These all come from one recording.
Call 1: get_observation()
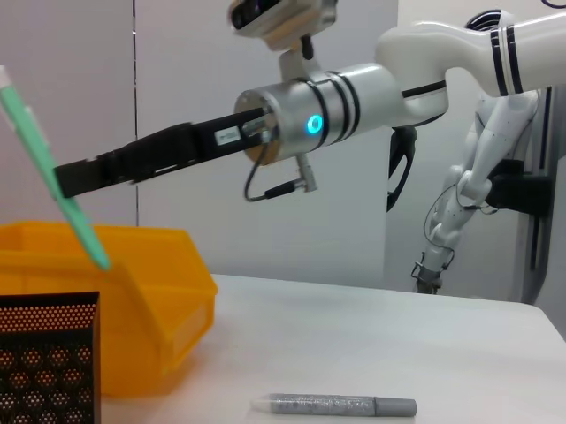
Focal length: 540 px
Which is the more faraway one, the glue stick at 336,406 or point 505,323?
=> point 505,323
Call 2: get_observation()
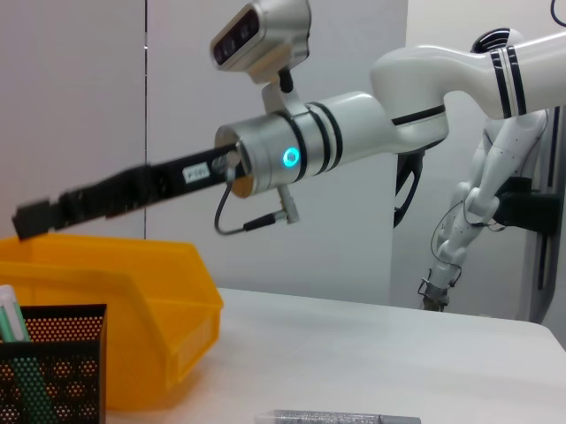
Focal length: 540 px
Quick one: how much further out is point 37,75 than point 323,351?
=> about 273 mm
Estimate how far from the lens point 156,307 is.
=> about 551 mm
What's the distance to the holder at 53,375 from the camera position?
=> about 305 mm
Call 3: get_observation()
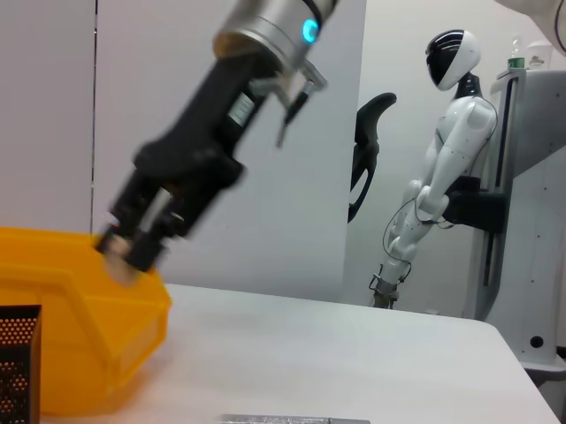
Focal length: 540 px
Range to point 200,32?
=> about 800 mm
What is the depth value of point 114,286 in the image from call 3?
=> about 527 mm
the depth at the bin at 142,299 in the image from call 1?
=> about 418 mm
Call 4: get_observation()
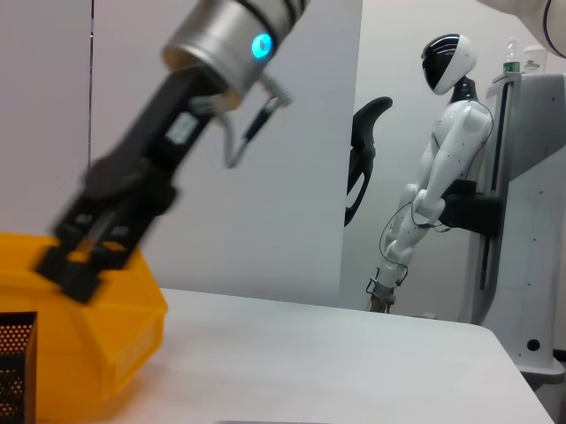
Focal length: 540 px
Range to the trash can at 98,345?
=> about 394 mm
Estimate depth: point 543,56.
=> about 1832 mm
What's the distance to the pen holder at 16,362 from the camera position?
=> about 282 mm
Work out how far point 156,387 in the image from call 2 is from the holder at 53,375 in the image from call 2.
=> about 140 mm
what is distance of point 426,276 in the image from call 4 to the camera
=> about 2460 mm
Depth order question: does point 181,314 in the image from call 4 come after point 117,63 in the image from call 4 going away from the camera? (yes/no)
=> no
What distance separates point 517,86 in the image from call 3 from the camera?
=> about 1803 mm
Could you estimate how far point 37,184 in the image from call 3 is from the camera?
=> about 839 mm
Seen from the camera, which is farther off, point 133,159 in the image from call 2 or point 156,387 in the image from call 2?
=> point 133,159 in the image from call 2
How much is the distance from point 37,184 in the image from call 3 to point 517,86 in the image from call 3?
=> about 1560 mm
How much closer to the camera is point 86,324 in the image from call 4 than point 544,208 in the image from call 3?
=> 1406 mm
